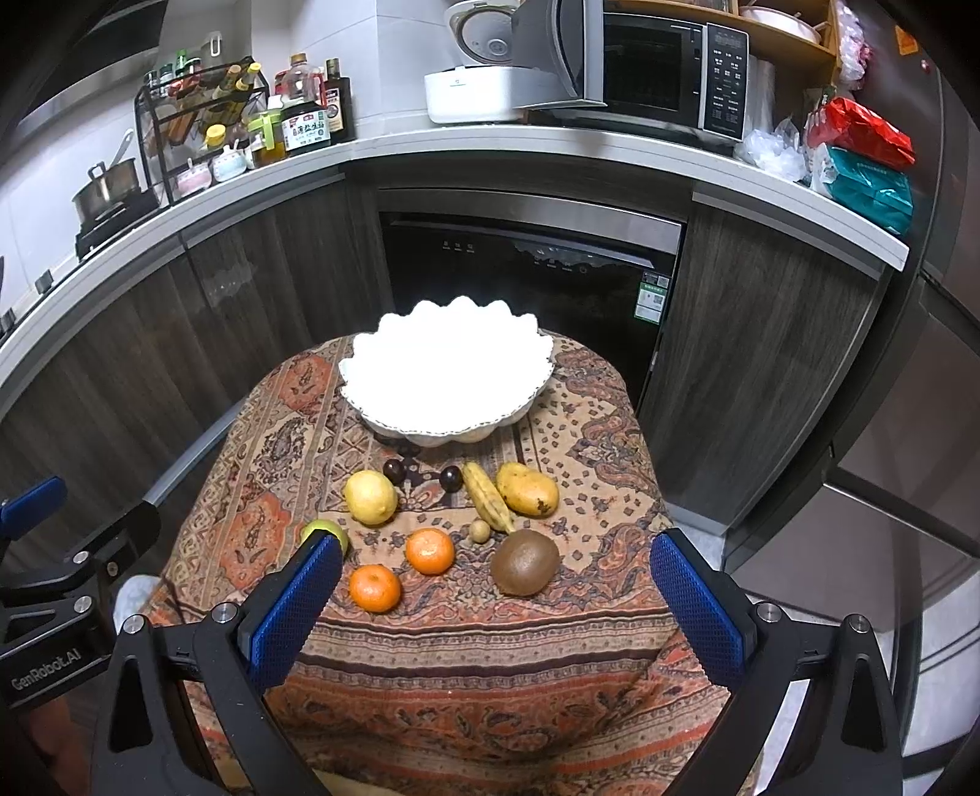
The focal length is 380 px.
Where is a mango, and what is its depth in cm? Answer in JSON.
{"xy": [528, 488], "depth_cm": 38.0}
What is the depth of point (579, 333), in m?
0.670
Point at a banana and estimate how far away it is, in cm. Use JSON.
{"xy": [486, 498], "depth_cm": 38.3}
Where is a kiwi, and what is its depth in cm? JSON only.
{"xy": [524, 563], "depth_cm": 31.3}
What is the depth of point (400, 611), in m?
0.321
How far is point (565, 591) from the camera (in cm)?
33.4
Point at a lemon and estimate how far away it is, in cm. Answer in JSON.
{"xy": [370, 498], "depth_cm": 36.2}
